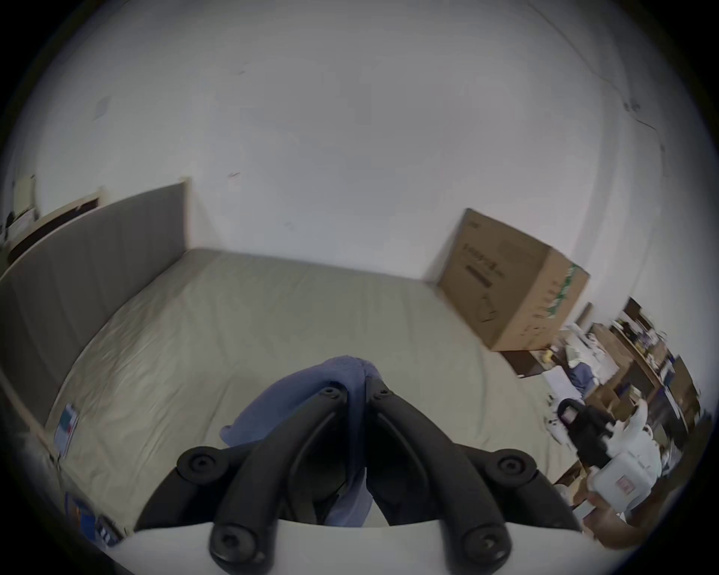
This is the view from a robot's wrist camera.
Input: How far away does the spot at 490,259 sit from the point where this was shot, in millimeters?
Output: Roughly 860 millimeters.
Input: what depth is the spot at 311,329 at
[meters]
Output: 0.691 meters from the camera.
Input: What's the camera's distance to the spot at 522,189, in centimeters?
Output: 102.0 centimeters, roughly.
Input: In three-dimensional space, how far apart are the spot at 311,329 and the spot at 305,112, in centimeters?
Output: About 95.0 centimeters.
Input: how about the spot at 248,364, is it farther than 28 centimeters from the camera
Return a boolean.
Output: True
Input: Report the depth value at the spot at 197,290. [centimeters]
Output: Roughly 70.6 centimeters from the viewpoint.
